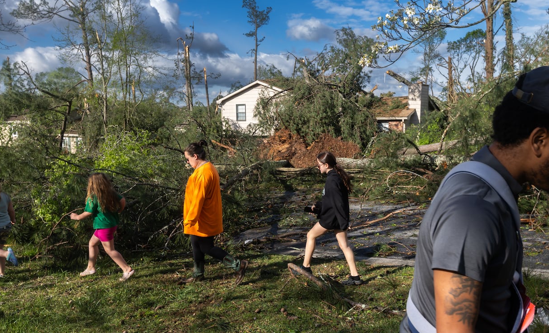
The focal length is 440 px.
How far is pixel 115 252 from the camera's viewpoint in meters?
5.69

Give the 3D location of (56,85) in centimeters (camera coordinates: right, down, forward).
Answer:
(-1839, -684, 3764)

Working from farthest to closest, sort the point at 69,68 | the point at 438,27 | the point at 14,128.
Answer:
the point at 69,68, the point at 14,128, the point at 438,27

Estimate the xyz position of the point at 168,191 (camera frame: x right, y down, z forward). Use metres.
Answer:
(-1.82, 0.42, 7.58)

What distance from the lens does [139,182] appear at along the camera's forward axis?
728 centimetres

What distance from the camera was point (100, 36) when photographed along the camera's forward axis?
1956cm

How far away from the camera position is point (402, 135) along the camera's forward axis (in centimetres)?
970

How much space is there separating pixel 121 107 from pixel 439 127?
14.0m

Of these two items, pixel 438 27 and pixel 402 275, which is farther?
pixel 438 27

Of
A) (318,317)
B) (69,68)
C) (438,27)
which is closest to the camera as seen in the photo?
(318,317)

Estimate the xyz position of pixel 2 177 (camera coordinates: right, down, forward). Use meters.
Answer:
(-4.87, 0.20, 8.05)

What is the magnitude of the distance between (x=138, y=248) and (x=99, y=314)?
2.57m

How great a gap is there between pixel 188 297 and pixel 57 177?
11.0 feet

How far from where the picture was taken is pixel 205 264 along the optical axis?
6506 mm

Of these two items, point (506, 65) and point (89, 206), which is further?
point (506, 65)

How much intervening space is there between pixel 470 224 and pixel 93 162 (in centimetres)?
819

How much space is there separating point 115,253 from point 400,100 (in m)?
18.9

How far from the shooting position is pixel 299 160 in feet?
50.7

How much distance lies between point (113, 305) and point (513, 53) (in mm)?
18288

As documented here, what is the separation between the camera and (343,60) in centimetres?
1695

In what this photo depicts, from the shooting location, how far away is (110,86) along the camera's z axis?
20247 mm

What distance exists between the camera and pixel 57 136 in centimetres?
986

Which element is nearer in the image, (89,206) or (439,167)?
(89,206)
